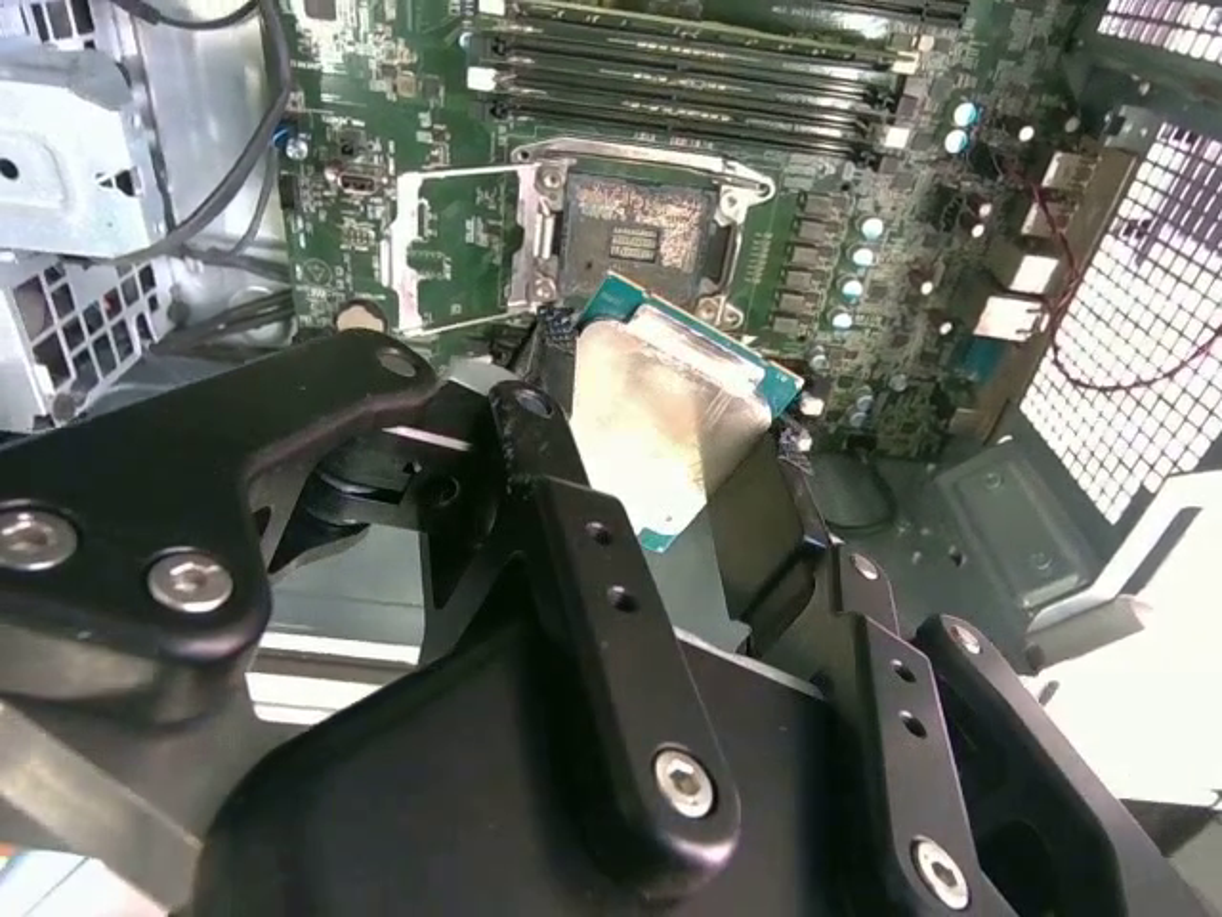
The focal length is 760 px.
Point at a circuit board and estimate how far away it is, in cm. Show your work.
Location: (783, 163)
Edge pixels: (289, 229), (1009, 229)
Size in pixels = 1009 - 289 = 720 px
Real size ≈ 29.0 cm
Depth = focal length × real size / size in pixels = 760 × 29.0 / 720 = 30.6 cm
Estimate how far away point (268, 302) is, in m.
0.340
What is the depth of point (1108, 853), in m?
0.081
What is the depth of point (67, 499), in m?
0.061
